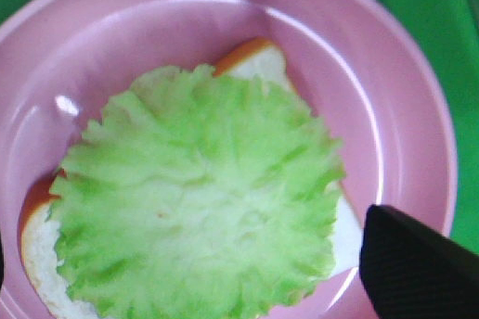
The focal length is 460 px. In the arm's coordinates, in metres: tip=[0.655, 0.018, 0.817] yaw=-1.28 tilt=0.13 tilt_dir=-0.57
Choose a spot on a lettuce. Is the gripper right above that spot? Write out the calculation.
Lettuce: pixel (194, 209)
Where the gripper would land: (163, 160)
Gap right in the picture ≈ 0.013 m
Gap up in the picture ≈ -0.020 m
Picture right, in the arm's axes = (cos(yaw), sin(yaw)) = (cos(-1.28), sin(-1.28)) = (0.287, -0.958)
Picture up, in the arm's axes = (-sin(yaw), cos(yaw)) = (0.958, 0.287)
Move = gap right × picture right + gap up × picture up = 0.013 × (0.287, -0.958) + (-0.020) × (0.958, 0.287) = (-0.015, -0.018) m
New position = tip + move = (0.655, 0.018) + (-0.015, -0.018) = (0.640, 0.000) m
Distance to move = √((-0.015)² + (-0.018)²) = 0.023 m
Lined up (within 0.02 m)? 0.023 ≥ 0.02, so no
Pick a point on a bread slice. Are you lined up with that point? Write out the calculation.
Bread slice: pixel (258, 57)
Where the gripper would land: (163, 160)
Gap right in the picture ≈ 0.036 m
Gap up in the picture ≈ 0.039 m
Picture right, in the arm's axes = (cos(yaw), sin(yaw)) = (cos(-1.28), sin(-1.28)) = (0.287, -0.958)
Picture up, in the arm's axes = (-sin(yaw), cos(yaw)) = (0.958, 0.287)
Move = gap right × picture right + gap up × picture up = 0.036 × (0.287, -0.958) + 0.039 × (0.958, 0.287) = (0.048, -0.023) m
New position = tip + move = (0.655, 0.018) + (0.048, -0.023) = (0.703, -0.005) m
Distance to move = √(0.048² + (-0.023)²) = 0.053 m
Lined up (within 0.02 m)? 0.053 ≥ 0.02, so no
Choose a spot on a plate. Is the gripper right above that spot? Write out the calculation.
Plate: pixel (140, 12)
Where the gripper would land: (163, 160)
Gap right in the picture ≈ -0.009 m
Gap up in the picture ≈ 0.055 m
Picture right, in the arm's axes = (cos(yaw), sin(yaw)) = (cos(-1.28), sin(-1.28)) = (0.287, -0.958)
Picture up, in the arm's axes = (-sin(yaw), cos(yaw)) = (0.958, 0.287)
Move = gap right × picture right + gap up × picture up = -0.009 × (0.287, -0.958) + 0.055 × (0.958, 0.287) = (0.050, 0.024) m
New position = tip + move = (0.655, 0.018) + (0.050, 0.024) = (0.705, 0.042) m
Distance to move = √(0.050² + 0.024²) = 0.055 m
Lined up (within 0.02 m)? 0.055 ≥ 0.02, so no
